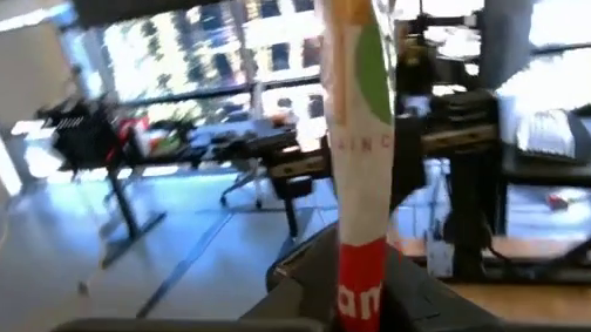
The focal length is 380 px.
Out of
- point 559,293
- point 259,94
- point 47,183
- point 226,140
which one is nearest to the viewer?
point 559,293

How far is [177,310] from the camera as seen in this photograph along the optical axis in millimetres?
2191

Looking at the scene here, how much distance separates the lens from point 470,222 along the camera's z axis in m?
0.717

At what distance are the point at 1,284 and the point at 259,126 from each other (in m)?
2.225

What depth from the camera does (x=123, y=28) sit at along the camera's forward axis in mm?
3613

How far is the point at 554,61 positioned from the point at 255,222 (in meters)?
2.686

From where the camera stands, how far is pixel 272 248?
8.628 feet

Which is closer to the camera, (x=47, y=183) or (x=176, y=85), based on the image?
(x=176, y=85)

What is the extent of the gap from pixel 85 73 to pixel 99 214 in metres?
1.357

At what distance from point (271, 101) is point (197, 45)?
0.851m

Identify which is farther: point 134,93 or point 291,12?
point 134,93

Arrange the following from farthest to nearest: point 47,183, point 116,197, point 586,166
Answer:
point 47,183, point 116,197, point 586,166

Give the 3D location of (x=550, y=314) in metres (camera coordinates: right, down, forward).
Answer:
(0.463, 0.270, 0.660)

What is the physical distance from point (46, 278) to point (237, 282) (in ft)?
4.897

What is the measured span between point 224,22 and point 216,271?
2.191 meters

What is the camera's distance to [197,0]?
339.7cm

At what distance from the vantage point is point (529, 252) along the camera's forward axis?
78.9 centimetres

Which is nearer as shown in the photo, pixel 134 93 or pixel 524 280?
pixel 524 280

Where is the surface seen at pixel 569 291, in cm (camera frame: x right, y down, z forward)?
(52.7, 24.1, 69.9)

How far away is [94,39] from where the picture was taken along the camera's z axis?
12.114ft

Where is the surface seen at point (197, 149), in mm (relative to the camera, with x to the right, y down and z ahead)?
(-589, -98, 2318)

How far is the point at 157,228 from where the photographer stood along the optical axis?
3.202 m

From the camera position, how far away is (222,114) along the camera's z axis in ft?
12.296
